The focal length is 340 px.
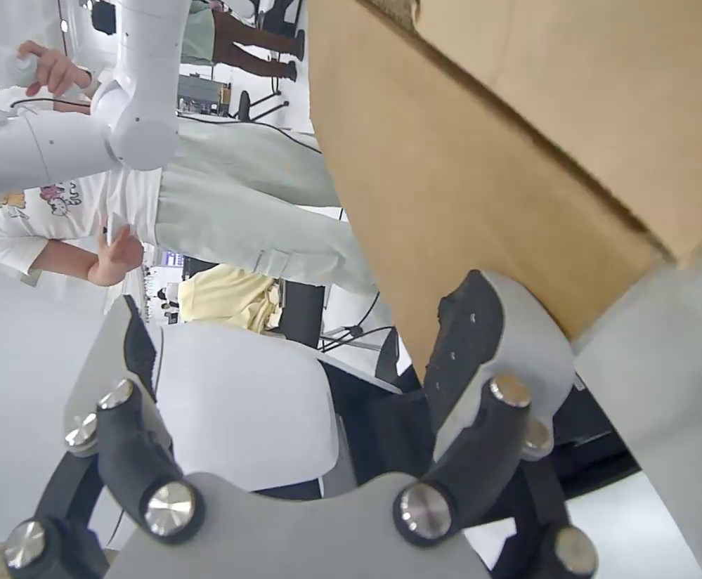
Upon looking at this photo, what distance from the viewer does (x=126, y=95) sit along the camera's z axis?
371mm

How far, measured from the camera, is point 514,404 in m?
0.076

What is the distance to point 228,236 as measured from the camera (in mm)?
727

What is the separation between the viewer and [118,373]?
80 millimetres

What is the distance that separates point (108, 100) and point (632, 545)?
2.815ft

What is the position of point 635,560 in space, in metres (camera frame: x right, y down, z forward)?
(0.349, 0.330, 0.407)

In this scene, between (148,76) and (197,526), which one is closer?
(197,526)

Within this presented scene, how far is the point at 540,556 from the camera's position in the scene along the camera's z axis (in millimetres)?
66

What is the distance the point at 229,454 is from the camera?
0.945 feet

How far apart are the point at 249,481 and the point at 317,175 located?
0.689m

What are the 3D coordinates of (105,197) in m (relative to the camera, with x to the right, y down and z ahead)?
(-0.515, -0.192, 0.634)

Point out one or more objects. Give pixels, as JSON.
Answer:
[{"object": "cardboard", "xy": [506, 132]}]

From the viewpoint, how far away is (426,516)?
0.056 metres

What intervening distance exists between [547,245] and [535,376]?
3.3 cm

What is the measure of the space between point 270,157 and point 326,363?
0.522 metres

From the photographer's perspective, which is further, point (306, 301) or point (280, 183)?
point (306, 301)

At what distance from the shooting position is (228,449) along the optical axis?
0.290 metres

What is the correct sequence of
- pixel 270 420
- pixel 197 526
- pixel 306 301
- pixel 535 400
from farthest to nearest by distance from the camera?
pixel 306 301 → pixel 270 420 → pixel 535 400 → pixel 197 526
